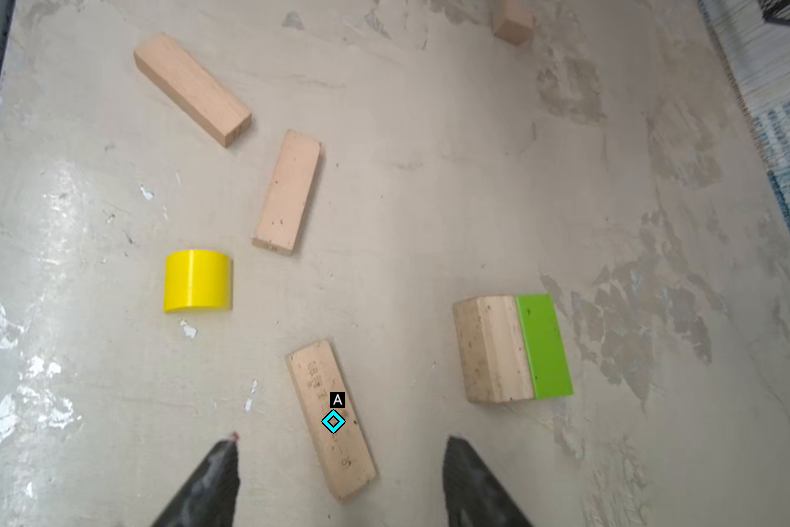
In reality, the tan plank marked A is 2.7 centimeters wide.
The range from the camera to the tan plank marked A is 21.7 centimeters.
